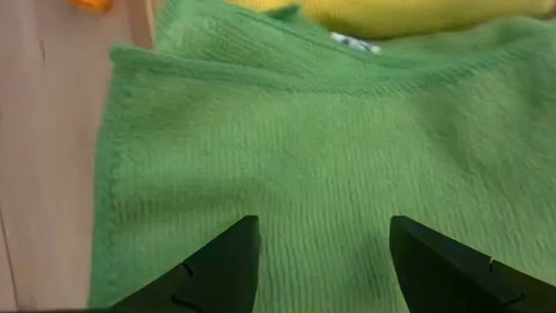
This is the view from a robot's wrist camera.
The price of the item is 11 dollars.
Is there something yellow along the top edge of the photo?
Yes, there is something yellow along the top edge.
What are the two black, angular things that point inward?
The gripper's fingers
Which object lies further away from the lens, the spot at (x=364, y=172) or the spot at (x=381, y=37)?
spot at (x=381, y=37)
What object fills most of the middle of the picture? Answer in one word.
Towel
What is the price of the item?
The price of the item is 11 dollars.
